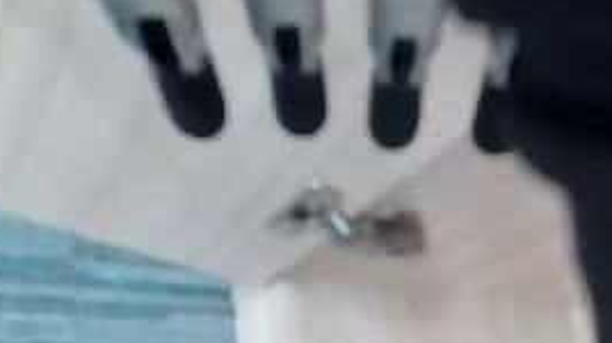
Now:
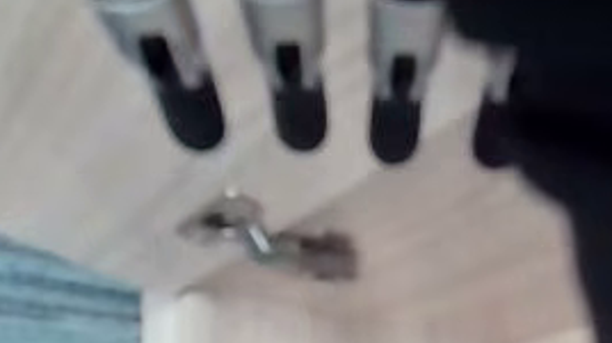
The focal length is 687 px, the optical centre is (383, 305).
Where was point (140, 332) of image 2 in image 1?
[235, 324]
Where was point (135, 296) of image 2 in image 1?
[227, 291]
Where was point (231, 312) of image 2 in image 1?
[316, 295]
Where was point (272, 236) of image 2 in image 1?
[351, 220]
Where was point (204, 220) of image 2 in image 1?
[291, 213]
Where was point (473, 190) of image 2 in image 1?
hidden
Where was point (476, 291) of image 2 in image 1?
[536, 254]
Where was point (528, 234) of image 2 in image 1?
hidden
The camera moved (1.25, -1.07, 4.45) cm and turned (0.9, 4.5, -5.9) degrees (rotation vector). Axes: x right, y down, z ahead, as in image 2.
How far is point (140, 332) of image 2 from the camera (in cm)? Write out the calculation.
Match in image 1: (235, 324)
Lens distortion: small
With the camera's turn undone = (235, 324) rotated by (-0.9, -4.5, 5.9) degrees = (176, 317)
Shift in x = 176 - 140 = 36 px
Pixels from centre = 176 - 383 = -207 px
Depth = (focal length · move right - pixels from centre · move ahead) / shift = (687 · 1.25 - (-207) · 4.45) / 36 = (858.75 - (-921.15)) / 36 = 1779.9 / 36 = 49.4 cm
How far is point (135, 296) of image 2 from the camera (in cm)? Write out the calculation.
Match in image 1: (227, 291)
Lens distortion: small
With the camera's turn undone = (227, 291) rotated by (-0.9, -4.5, 5.9) degrees = (171, 282)
Shift in x = 171 - 135 = 36 px
Pixels from centre = 171 - 383 = -212 px
Depth = (focal length · move right - pixels from centre · move ahead) / shift = (687 · 1.25 - (-212) · 4.45) / 36 = (858.75 - (-943.4)) / 36 = 1802.15 / 36 = 50.1 cm
